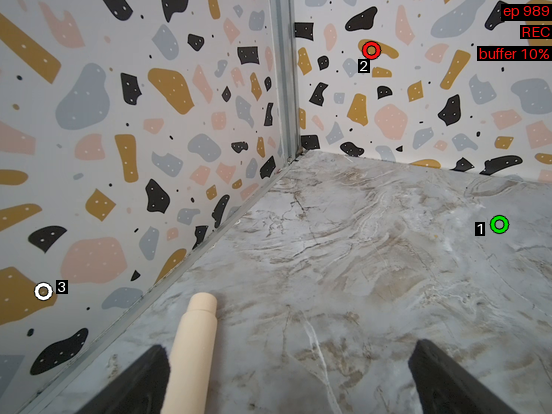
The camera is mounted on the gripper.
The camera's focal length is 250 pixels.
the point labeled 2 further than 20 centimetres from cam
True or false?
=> True
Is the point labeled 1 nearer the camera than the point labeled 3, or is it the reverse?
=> The point labeled 3
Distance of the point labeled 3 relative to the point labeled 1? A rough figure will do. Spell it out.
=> Forty-eight centimetres
